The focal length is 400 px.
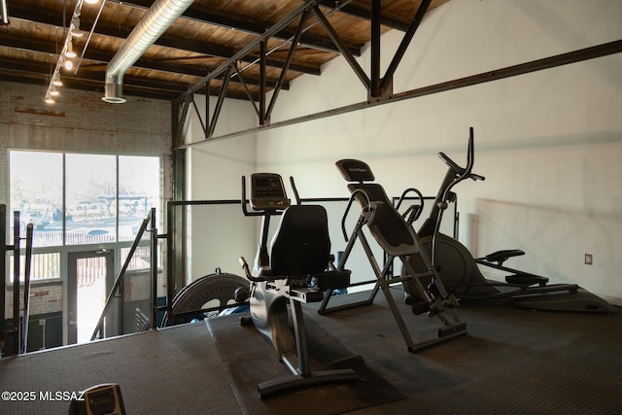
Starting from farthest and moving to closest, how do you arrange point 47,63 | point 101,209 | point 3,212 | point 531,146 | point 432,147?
point 101,209 → point 47,63 → point 432,147 → point 531,146 → point 3,212

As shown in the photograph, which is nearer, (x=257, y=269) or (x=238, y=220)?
(x=257, y=269)

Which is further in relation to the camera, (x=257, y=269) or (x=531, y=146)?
(x=531, y=146)

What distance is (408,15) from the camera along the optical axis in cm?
550

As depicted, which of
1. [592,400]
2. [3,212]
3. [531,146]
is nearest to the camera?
[592,400]

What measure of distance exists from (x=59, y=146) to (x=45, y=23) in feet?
11.6

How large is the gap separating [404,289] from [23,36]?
22.0 ft

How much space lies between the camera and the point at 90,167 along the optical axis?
8.64 meters

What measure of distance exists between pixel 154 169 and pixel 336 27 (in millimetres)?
5609

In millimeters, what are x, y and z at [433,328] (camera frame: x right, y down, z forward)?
(1070, 1058, 3486)

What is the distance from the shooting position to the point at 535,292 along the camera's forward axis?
3904mm

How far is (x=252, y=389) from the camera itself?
8.02 ft

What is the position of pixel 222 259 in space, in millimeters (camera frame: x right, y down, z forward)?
(-1836, 1083, 8266)

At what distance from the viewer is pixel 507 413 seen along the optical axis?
7.11 feet

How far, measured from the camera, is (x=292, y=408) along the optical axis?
2.23 metres

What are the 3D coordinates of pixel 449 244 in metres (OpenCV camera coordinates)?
(1.44, 0.38, 4.17)

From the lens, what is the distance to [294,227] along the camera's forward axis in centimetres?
255

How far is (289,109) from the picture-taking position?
866 cm

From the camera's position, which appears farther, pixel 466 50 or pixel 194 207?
pixel 194 207

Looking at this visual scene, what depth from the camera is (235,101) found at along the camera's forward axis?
31.3ft

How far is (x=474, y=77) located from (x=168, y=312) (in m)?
3.35

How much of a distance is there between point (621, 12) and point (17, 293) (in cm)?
555

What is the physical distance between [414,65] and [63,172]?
7247 millimetres
